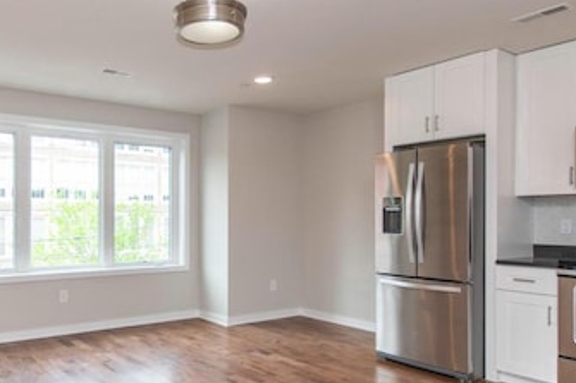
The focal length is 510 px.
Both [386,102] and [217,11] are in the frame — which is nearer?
[217,11]

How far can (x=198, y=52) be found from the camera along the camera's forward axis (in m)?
3.96

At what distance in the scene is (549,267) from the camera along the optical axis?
3.83m

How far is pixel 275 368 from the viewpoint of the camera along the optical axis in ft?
13.6

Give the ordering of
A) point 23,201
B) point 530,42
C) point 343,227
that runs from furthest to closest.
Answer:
point 343,227 > point 23,201 > point 530,42

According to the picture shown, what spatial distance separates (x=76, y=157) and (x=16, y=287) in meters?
1.51

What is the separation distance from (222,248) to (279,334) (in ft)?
3.78

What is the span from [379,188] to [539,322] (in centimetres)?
155

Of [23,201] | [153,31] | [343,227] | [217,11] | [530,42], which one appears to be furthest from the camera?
[343,227]

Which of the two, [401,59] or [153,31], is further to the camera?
[401,59]

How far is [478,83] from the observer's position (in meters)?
4.26

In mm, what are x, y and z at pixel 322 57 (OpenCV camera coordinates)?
(241, -1061, 4227)

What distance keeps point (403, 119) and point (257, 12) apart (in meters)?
1.96

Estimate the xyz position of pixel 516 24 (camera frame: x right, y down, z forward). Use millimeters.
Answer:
(1452, -1083, 3720)

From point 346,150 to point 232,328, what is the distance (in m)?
2.39

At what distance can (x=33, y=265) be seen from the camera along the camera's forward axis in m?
4.87

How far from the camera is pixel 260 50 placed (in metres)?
3.97

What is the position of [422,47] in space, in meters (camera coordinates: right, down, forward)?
(0.96, -1.07, 4.09)

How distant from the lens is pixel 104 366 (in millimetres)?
3960

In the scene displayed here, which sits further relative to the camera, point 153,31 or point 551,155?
point 551,155

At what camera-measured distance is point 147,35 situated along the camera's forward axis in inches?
138

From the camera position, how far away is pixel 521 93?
14.2ft

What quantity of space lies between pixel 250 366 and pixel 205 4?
290 centimetres
